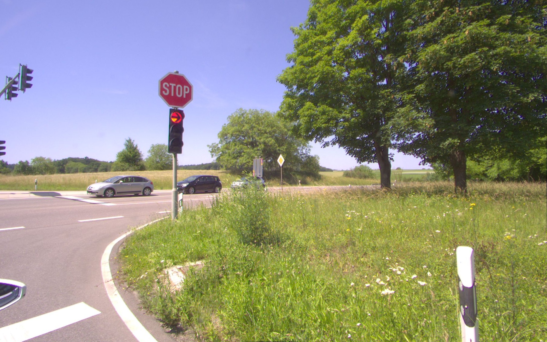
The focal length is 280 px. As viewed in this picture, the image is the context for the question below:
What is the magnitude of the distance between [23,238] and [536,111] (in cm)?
1778

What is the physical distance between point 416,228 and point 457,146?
22.9 feet

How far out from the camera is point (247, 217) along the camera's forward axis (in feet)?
16.2

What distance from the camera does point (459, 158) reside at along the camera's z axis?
45.4ft

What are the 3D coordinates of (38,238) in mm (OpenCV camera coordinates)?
(-5937, 1499, 7040)

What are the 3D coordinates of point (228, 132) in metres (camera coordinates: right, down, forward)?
(-8.23, -7.52, 50.22)

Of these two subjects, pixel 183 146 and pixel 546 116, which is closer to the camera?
pixel 183 146

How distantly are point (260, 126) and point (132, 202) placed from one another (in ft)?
118

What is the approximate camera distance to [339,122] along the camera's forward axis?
46.0 ft

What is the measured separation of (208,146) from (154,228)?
44.4 meters

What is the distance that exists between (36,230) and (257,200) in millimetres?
7022

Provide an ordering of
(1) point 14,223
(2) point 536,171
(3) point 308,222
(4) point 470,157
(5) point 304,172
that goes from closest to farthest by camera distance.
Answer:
(3) point 308,222
(1) point 14,223
(4) point 470,157
(2) point 536,171
(5) point 304,172

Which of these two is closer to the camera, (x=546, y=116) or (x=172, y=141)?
(x=172, y=141)

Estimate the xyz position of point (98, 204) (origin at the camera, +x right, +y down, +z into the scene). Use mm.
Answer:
(-9138, 1414, 14592)

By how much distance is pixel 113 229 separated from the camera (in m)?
8.23

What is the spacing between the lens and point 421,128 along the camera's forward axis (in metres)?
10.8

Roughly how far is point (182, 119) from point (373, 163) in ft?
41.9

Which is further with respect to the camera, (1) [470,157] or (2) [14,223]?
(1) [470,157]

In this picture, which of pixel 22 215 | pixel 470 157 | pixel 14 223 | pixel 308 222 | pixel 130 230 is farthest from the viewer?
pixel 470 157

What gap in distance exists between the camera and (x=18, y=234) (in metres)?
7.45

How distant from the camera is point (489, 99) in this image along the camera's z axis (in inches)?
411

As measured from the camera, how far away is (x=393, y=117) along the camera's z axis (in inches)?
494

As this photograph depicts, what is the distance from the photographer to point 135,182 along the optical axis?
20.2m
